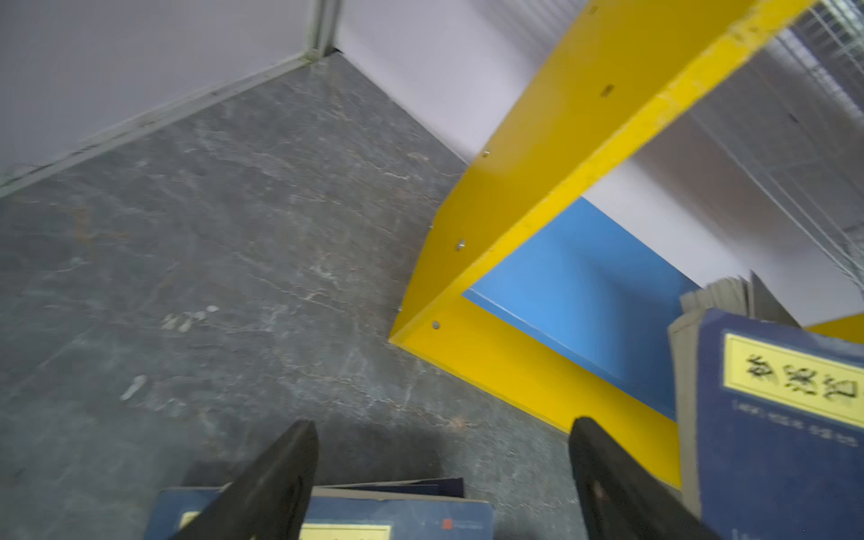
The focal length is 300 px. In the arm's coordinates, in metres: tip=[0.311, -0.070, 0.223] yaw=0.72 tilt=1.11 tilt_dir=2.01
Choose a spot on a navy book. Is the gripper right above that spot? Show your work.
Navy book: at (781, 377)
Where the gripper would land: (308, 462)
Gap right in the picture ≈ 0.212 m
Gap up in the picture ≈ 0.034 m
Picture right, in the arm's axes = (cos(yaw), sin(yaw)) = (cos(0.72), sin(0.72)) = (0.752, 0.659)
Picture up, in the arm's axes = (-sin(yaw), cos(yaw)) = (-0.659, 0.752)
Move = gap right * picture right + gap up * picture up = 0.212 * (0.752, 0.659) + 0.034 * (-0.659, 0.752) = (0.137, 0.165) m
Goal = tip + move = (0.311, -0.070) + (0.137, 0.165) = (0.448, 0.095) m
Length of the move = sqrt(0.137^2 + 0.165^2) = 0.214 m
Lined up (within 0.02 m)? 0.214 >= 0.02, so no
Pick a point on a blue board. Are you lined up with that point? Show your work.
Blue board: at (583, 287)
Where the gripper would land: (308, 462)
Gap right in the picture ≈ 0.191 m
Gap up in the picture ≈ 0.129 m
Picture right, in the arm's axes = (cos(yaw), sin(yaw)) = (cos(0.72), sin(0.72)) = (0.752, 0.659)
Picture up, in the arm's axes = (-sin(yaw), cos(yaw)) = (-0.659, 0.752)
Move = gap right * picture right + gap up * picture up = 0.191 * (0.752, 0.659) + 0.129 * (-0.659, 0.752) = (0.059, 0.223) m
Goal = tip + move = (0.311, -0.070) + (0.059, 0.223) = (0.370, 0.153) m
Length of the move = sqrt(0.059^2 + 0.223^2) = 0.231 m
Lined up (within 0.02 m)? 0.231 >= 0.02, so no
